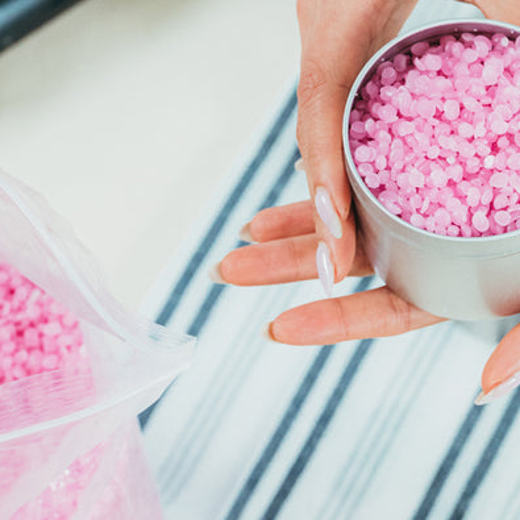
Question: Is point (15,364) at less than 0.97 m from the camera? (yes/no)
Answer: yes

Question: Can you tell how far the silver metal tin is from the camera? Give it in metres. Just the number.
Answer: 0.440

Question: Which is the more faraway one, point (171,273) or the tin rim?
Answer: point (171,273)

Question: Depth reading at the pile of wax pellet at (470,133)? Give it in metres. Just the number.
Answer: 0.438

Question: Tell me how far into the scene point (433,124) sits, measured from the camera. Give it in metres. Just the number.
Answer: 0.441

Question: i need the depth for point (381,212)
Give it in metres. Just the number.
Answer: 0.439

